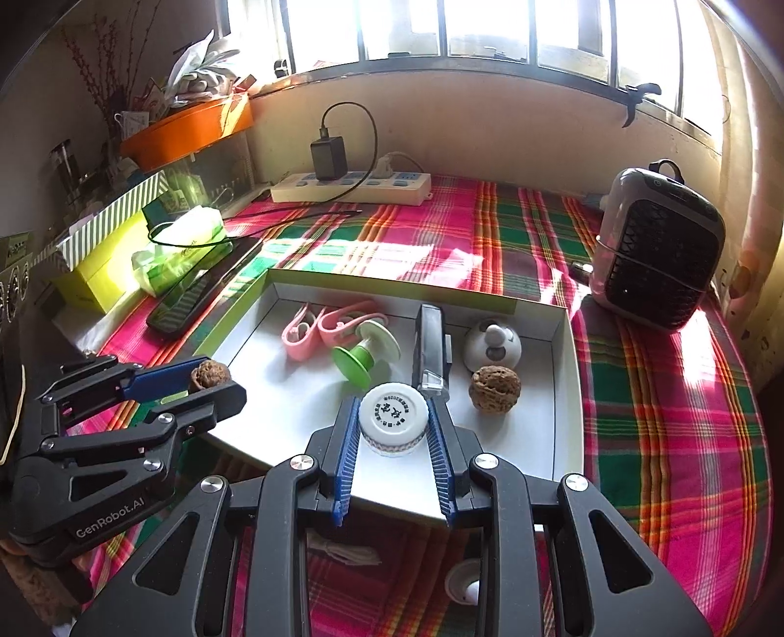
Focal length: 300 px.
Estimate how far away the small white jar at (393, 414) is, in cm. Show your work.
Physical span ≈ 2.7 cm
Edge pixels: (387, 382), (400, 452)
Apparent span = √((400 - 387)² + (452 - 382)²) = 71 px
Depth = focal length × physical span / apparent span = 300 × 2.7 / 71 = 11.4 cm
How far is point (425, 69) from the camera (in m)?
0.341
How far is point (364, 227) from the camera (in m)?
0.342
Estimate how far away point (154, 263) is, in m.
0.276
